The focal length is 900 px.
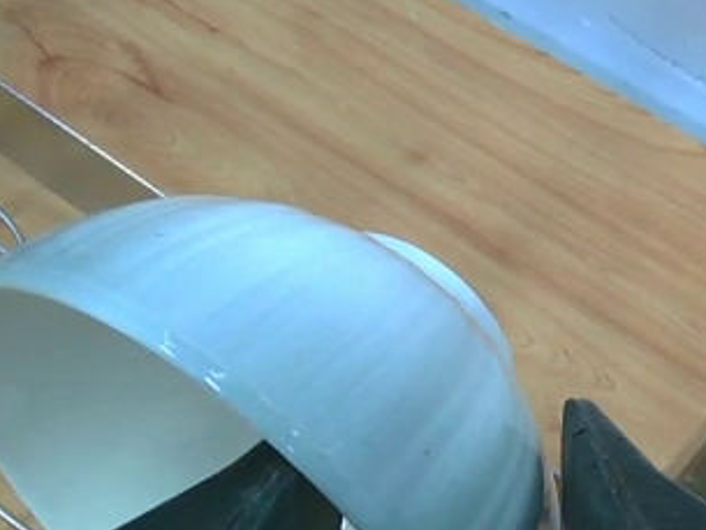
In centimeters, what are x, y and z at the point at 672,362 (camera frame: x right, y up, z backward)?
(11.5, -3.5, -31.1)

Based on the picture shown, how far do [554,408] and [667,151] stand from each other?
0.147 m

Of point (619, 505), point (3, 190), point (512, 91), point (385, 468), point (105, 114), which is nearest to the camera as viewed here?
point (619, 505)

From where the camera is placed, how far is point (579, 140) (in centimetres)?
37.6

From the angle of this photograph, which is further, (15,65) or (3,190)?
(15,65)

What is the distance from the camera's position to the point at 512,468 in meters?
0.131

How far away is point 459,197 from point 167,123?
0.113 meters

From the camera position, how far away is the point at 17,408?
184mm

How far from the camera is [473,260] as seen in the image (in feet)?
1.083

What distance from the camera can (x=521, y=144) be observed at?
0.371 meters

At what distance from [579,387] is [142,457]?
160 millimetres

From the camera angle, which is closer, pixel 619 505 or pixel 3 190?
pixel 619 505

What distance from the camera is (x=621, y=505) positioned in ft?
0.305

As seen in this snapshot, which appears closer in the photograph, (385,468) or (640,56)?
(385,468)

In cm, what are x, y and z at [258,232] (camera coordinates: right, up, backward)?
(-1.4, 0.5, -13.8)

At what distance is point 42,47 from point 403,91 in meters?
0.140

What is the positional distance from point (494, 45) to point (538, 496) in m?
0.306

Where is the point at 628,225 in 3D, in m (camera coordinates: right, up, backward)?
(0.110, 0.016, -0.350)

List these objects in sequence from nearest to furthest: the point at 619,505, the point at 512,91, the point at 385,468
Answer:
1. the point at 619,505
2. the point at 385,468
3. the point at 512,91

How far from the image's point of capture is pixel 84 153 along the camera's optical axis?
240 millimetres

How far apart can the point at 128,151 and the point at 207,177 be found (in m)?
0.029

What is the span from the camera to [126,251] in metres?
0.131

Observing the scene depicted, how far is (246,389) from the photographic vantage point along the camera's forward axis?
11.4 centimetres
